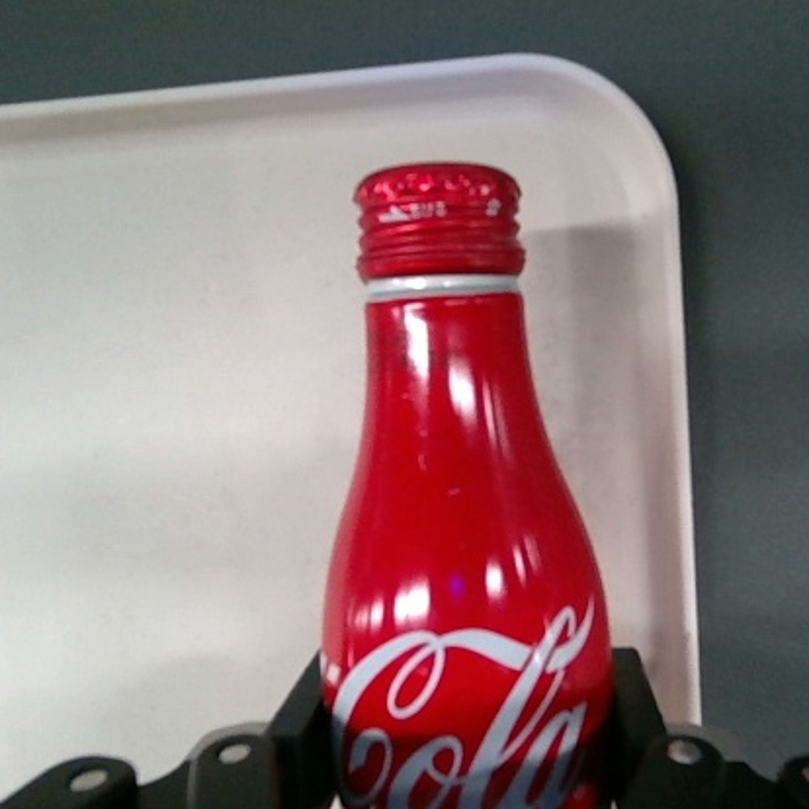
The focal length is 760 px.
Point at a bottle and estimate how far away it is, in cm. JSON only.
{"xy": [466, 649], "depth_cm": 11.2}
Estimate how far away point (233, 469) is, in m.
0.191
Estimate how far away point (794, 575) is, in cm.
18.7
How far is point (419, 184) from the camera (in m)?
0.117
